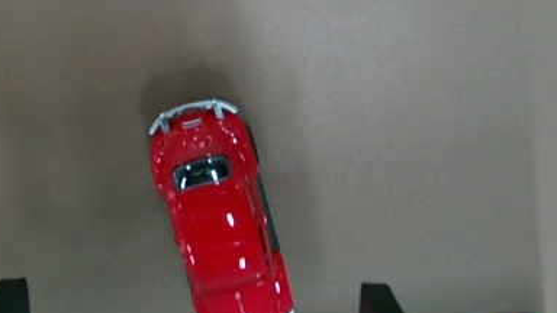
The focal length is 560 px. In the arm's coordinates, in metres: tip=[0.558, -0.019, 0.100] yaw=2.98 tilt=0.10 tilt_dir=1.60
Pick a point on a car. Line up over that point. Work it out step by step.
Car: at (202, 148)
Where the gripper would land: (205, 203)
Gap right in the picture ≈ -0.001 m
Gap up in the picture ≈ 0.020 m
Picture right, in the arm's axes = (cos(yaw), sin(yaw)) = (cos(2.98), sin(2.98)) = (-0.987, 0.161)
Picture up, in the arm's axes = (-sin(yaw), cos(yaw)) = (-0.161, -0.987)
Move = gap right * picture right + gap up * picture up = -0.001 * (-0.987, 0.161) + 0.020 * (-0.161, -0.987) = (-0.002, -0.020) m
Goal = tip + move = (0.558, -0.019) + (-0.002, -0.020) = (0.556, -0.039) m
Length of the move = sqrt((-0.002)^2 + (-0.020)^2) = 0.02010 m
Lined up to begin with (within 0.02 m)? 0.02010 >= 0.02, so no
